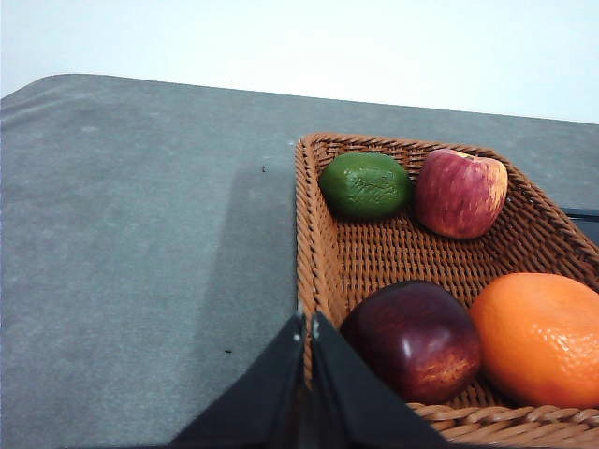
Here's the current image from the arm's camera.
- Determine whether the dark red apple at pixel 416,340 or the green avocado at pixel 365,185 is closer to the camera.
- It's the dark red apple.
